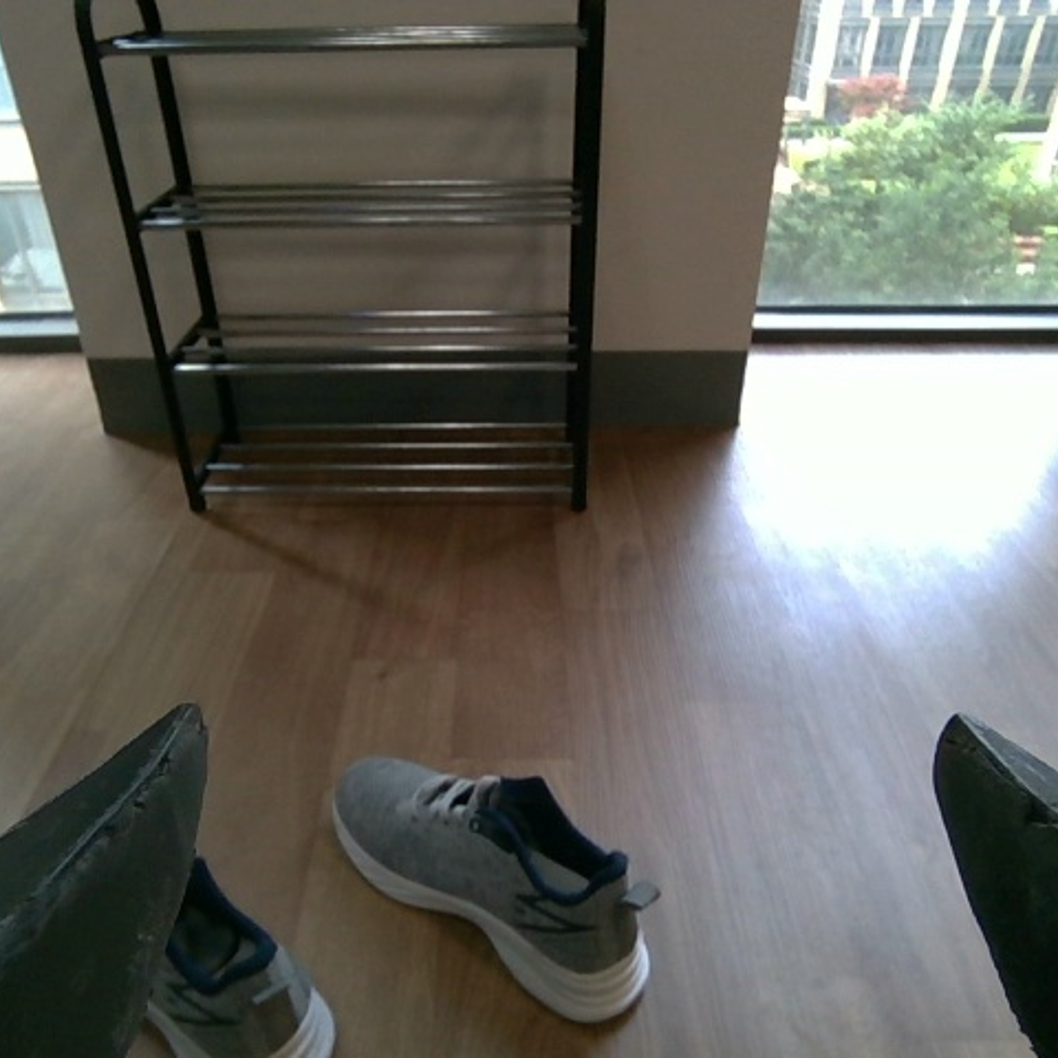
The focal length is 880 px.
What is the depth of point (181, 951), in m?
0.48
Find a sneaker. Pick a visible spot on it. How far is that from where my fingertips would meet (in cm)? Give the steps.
Where the fingertips would meet: pixel (569, 736), depth ≈ 10.0 cm
Sneaker: pixel (488, 849), depth ≈ 55.0 cm
Ahead = object depth - fingertip depth = 55.0 - 10.0 = 45.0 cm
Right of the fingertips ≈ -1.6 cm
Down from the fingertips ≈ 17.2 cm
Distance = √(ahead² + right² + down²) = √(45.0² + (-1.6)² + 17.2²) = 48.2 cm
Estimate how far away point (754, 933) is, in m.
0.62
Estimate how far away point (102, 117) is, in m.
0.86
